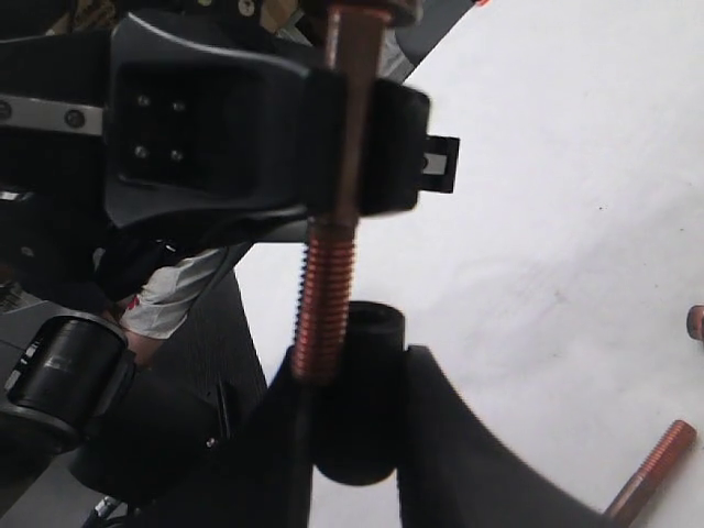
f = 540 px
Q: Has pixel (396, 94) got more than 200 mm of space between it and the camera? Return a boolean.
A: false
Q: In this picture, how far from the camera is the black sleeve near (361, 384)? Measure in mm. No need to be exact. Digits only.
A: 106
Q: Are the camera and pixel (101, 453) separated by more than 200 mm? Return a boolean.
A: true
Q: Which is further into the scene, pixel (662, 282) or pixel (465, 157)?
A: pixel (465, 157)
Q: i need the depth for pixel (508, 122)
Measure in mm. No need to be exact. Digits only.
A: 455
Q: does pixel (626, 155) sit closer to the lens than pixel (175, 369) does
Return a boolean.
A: true
